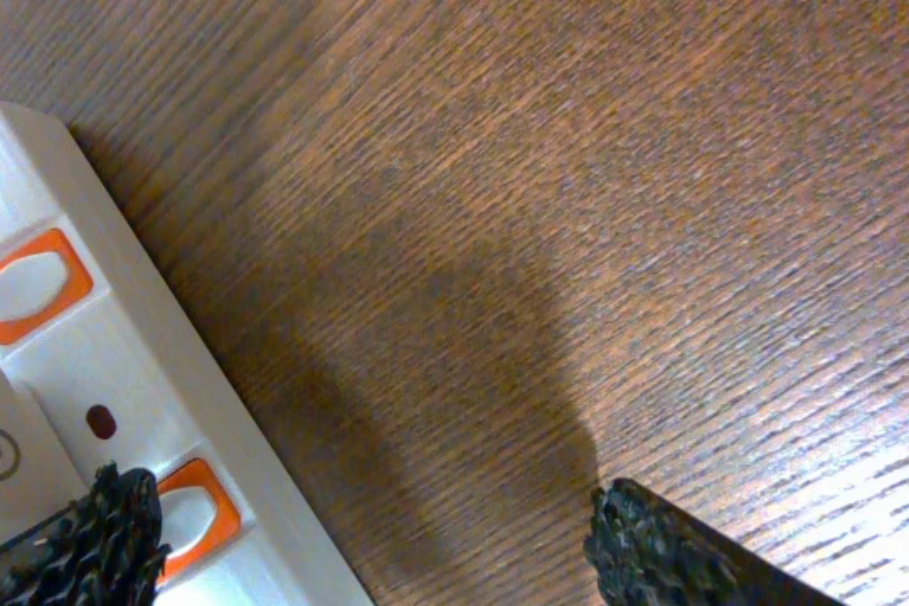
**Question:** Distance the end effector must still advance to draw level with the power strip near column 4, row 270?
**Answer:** About 2.6 cm

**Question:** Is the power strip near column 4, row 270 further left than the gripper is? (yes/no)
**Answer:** Yes

